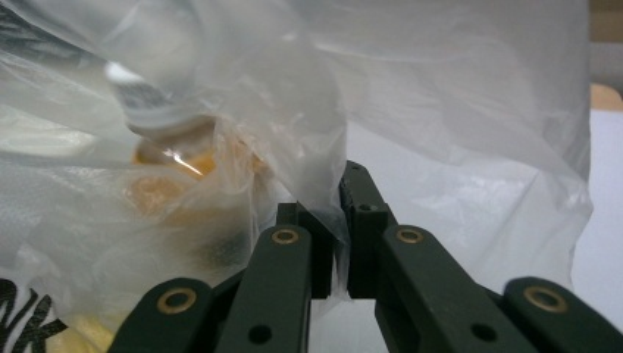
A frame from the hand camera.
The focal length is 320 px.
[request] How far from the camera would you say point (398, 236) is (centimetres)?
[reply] I'd say 7.6 cm.
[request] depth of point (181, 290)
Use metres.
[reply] Maybe 0.060 m.
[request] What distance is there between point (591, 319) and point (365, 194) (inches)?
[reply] About 2.1 in, straight-line.
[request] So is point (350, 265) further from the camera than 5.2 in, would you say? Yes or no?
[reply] no
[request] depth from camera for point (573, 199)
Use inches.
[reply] Somewhere near 9.0 in.
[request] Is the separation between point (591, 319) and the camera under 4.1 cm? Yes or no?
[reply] no
